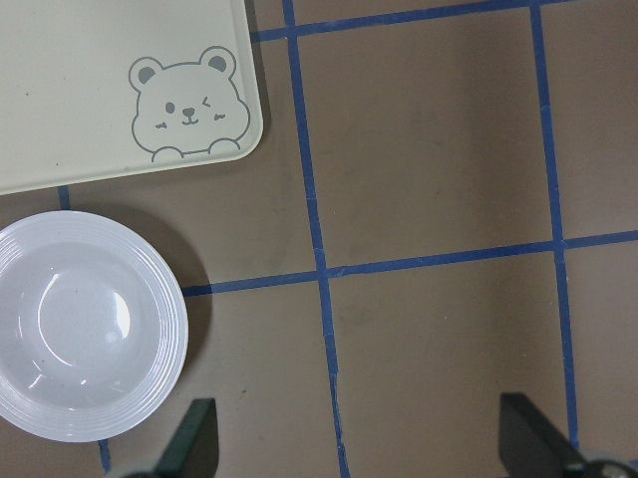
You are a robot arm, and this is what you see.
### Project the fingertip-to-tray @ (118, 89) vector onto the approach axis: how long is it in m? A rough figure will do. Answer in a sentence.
It's 0.31 m.

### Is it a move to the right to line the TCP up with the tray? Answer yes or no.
No.

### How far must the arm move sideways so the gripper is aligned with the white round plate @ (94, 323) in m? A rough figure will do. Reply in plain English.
0.24 m left to line up with the white round plate.

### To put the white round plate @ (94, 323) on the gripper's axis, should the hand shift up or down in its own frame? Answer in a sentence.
In the gripper frame, the vertical direction toward the white round plate @ (94, 323) is down.

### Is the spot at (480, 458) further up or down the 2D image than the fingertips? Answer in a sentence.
The spot at (480, 458) is further down in the 2D image.

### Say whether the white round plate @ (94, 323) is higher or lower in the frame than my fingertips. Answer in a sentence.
In the frame, the white round plate @ (94, 323) appears higher than the fingertips.

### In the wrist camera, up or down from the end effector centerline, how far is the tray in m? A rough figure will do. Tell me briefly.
0.17 m up.

